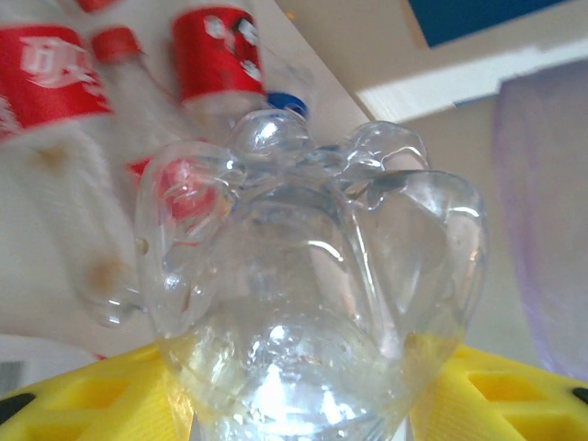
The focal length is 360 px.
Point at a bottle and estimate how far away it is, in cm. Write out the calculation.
Location: (215, 32)
Endpoints: (178, 74), (260, 65)
Size in pixels = √((260 − 178)² + (74 − 65)²) = 82 px
True size ≈ 6.5 cm
Distance from the camera = focal length × true size / size in pixels = 360 × 6.5 / 82 = 28.5 cm
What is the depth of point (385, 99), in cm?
59.4
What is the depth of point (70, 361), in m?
0.225
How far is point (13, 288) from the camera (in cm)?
20.4
